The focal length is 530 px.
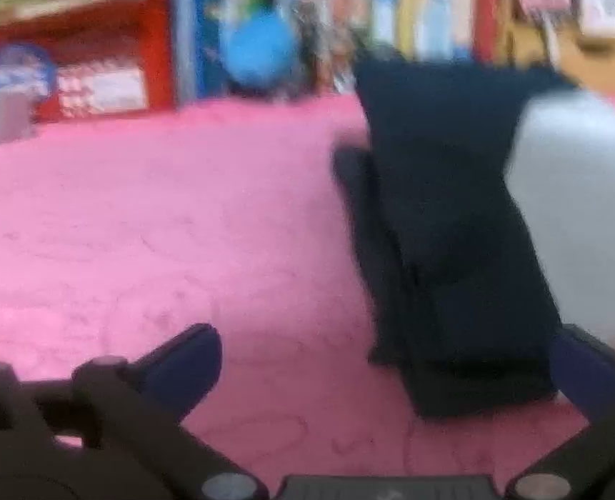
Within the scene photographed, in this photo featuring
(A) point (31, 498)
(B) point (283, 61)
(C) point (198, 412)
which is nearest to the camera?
(A) point (31, 498)

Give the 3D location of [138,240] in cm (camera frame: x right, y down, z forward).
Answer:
(-10.8, -0.5, 32.7)

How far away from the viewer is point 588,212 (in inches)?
9.03

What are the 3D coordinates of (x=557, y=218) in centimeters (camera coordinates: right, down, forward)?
(11.5, -1.4, 22.7)

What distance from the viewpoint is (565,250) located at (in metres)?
0.211

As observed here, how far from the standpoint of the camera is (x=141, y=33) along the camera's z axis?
0.485 m

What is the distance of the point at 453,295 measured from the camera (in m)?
0.194

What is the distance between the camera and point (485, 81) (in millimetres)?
327

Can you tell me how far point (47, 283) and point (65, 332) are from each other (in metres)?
0.050

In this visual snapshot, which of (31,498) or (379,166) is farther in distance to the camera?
(379,166)

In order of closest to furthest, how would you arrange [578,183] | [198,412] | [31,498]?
[31,498]
[198,412]
[578,183]

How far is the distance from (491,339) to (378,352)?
0.065 meters

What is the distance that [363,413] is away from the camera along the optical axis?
0.208 m

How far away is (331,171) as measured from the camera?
39.8cm

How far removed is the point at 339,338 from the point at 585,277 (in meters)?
0.114

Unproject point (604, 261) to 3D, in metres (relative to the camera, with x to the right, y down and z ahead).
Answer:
(0.128, 0.007, 0.205)

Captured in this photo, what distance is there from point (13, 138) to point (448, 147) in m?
0.451

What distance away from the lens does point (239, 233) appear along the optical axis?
33.0 cm

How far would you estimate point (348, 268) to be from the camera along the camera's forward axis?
292mm

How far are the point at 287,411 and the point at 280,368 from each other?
0.99 inches

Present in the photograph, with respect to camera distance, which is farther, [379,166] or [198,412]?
[379,166]

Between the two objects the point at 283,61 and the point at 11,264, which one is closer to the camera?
the point at 11,264

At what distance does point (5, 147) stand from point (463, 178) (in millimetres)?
459
